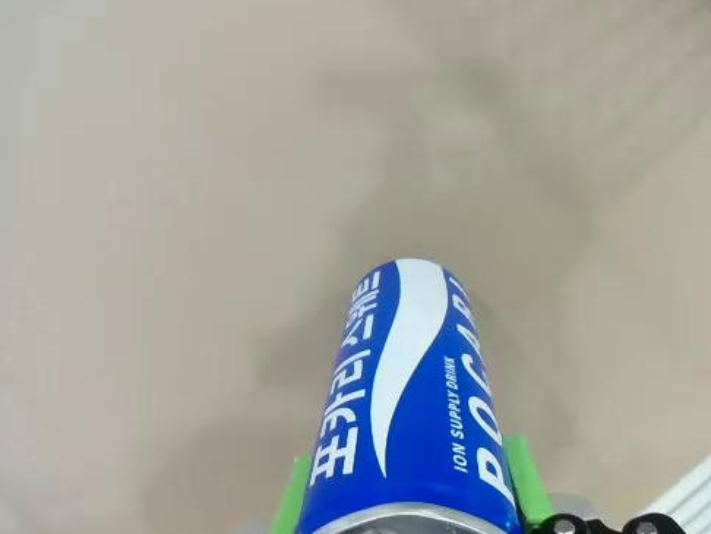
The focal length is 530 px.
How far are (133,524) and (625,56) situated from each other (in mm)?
356

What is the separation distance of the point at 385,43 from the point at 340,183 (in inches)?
2.54

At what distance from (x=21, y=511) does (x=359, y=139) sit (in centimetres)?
30.3

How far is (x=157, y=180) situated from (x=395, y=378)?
15.7cm

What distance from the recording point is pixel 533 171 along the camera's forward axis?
22.3 centimetres

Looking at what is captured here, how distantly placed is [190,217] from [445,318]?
130 millimetres

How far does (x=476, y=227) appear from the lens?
0.747 ft

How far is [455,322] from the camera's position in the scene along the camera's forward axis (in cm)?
15.7

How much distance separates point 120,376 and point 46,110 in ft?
0.451

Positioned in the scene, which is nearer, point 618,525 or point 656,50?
point 656,50

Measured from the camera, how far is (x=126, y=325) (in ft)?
0.788

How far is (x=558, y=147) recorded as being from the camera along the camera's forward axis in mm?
220

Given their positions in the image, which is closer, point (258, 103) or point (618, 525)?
point (258, 103)

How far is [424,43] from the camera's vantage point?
8.47 inches

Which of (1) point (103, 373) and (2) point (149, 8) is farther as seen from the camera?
(1) point (103, 373)

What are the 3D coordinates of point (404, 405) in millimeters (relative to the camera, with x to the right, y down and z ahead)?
(11, 31, 116)

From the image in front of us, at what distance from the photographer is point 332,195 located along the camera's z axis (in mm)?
227

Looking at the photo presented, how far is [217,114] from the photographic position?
0.731 feet

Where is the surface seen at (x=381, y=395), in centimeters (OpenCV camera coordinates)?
(0.6, 3.0, 12.2)

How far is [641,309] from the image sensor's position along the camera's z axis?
23.1 cm

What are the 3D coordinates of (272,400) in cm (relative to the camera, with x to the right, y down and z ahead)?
(-4.0, 6.3, 24.5)
